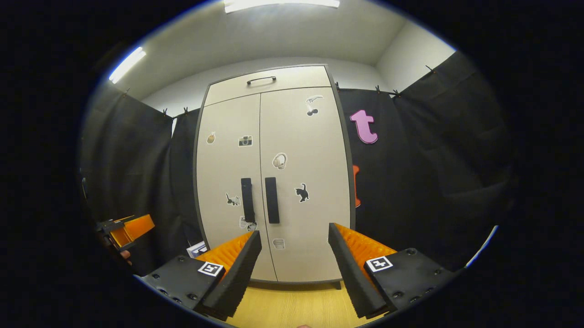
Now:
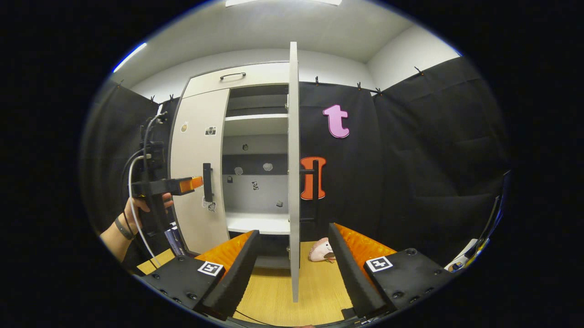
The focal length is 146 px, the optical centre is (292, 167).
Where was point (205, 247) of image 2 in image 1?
hidden
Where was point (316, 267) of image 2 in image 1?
hidden
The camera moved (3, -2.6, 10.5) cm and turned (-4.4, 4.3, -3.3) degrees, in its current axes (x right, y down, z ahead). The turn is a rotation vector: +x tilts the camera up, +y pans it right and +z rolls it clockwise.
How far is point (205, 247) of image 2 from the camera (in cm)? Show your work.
In image 1: hidden, so can't triangulate
Depth ≈ 24.5 cm
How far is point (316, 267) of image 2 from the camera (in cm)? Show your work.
In image 1: hidden, so can't triangulate
Depth ≈ 30.5 cm
